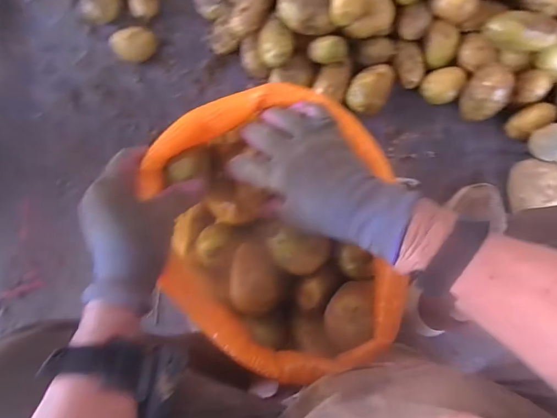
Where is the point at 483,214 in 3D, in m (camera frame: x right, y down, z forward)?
(0.322, 0.009, 0.573)

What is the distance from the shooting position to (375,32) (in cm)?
59.4

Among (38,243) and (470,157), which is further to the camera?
(38,243)

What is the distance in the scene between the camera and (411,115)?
2.149ft

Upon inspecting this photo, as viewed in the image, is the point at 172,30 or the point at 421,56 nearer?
the point at 421,56

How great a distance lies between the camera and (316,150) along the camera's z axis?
302mm

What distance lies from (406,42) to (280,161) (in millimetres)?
446

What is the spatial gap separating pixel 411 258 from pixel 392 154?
1.347ft

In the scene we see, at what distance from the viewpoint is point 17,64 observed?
29.28 inches

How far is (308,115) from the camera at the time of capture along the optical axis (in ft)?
1.061

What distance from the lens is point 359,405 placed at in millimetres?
270

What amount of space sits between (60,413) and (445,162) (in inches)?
24.76

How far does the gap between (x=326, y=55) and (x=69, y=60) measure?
550 millimetres

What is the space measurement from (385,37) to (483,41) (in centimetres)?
14.9

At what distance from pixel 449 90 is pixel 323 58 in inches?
8.64

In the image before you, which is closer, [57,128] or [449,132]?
[449,132]

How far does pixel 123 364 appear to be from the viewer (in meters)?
0.270

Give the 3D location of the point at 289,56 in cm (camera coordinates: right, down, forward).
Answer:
(1.9, -25.7, 61.4)

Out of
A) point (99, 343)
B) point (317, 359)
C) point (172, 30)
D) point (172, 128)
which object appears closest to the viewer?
point (99, 343)

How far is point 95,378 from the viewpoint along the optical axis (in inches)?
10.14

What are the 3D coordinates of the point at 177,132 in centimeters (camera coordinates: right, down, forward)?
(-9.3, -7.0, 33.6)

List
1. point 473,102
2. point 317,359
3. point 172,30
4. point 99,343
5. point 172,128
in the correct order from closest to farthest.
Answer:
point 99,343 < point 172,128 < point 317,359 < point 473,102 < point 172,30

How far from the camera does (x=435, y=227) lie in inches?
10.65
